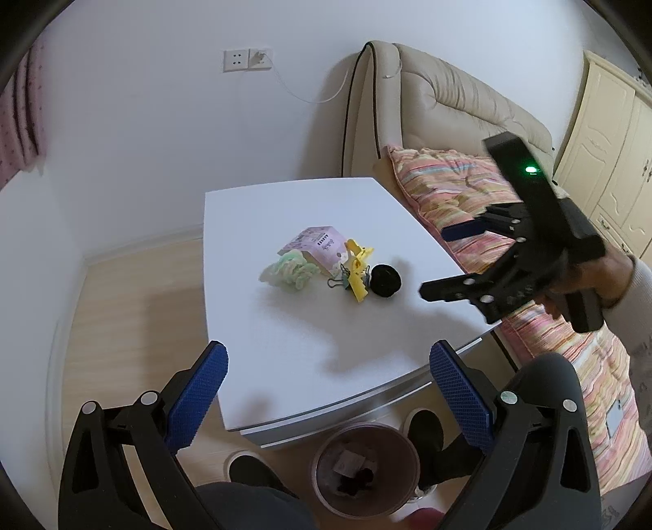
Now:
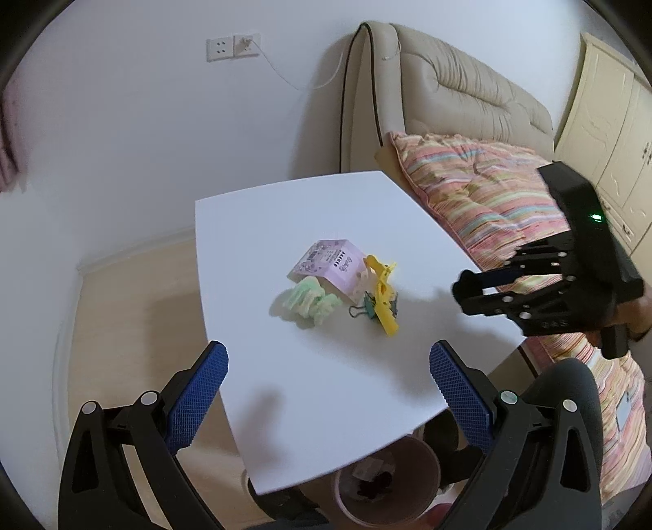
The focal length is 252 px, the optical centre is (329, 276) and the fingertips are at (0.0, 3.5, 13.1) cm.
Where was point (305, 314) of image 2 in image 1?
[288, 279]
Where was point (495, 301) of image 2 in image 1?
[457, 285]
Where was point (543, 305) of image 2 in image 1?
[504, 278]
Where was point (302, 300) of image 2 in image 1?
[286, 266]
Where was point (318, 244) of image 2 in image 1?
[306, 230]
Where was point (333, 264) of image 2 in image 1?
[317, 243]
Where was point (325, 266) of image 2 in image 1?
[309, 244]
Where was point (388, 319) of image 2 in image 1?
[358, 285]
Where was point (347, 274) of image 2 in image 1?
[328, 252]
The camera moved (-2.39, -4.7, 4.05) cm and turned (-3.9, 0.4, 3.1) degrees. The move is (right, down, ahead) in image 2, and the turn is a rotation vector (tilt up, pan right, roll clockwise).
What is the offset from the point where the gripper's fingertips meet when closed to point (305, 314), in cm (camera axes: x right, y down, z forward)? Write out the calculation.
Match in image 1: (288, 279)
Lens distortion: small
Corrected for the turn = (288, 279) rotated by (3.9, -0.4, -3.1) degrees = (286, 264)
Disparity in y = 264 - 314 = -50 px
Pixels from centre = 264 - 276 = -12 px
Depth = (focal length * move down - pixels from centre * move ahead) / disparity = (252 * (-4.7) - (-12) * 4.05) / (-50) = (-1184.4 - (-48.6)) / (-50) = -1135.8 / (-50) = 22.7 cm
Right of the camera = (x - centre x) * depth / focal length = (305 - 329) * 22.7 / 252 = -2.2 cm
Down from the camera = (y - centre y) * depth / focal length = (314 - 276) * 22.7 / 252 = 3.4 cm
Offset = (right, down, depth) - fingertips = (-2.2, 3.4, 22.7) - (0.0, 3.5, 13.1) = (-2.2, -0.1, 9.6) cm
Between the fingers? no
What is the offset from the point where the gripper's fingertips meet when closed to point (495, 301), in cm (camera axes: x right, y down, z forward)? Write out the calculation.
Match in image 1: (457, 285)
Lens distortion: too large to triangulate
Estimated depth ~ 17.8 cm
Right of the camera ~ 14.1 cm
Down from the camera ~ 2.1 cm
Offset = (right, down, depth) - fingertips = (14.1, 2.1, 17.8) - (0.0, 3.5, 13.1) = (14.1, -1.4, 4.7) cm
Between the fingers? no
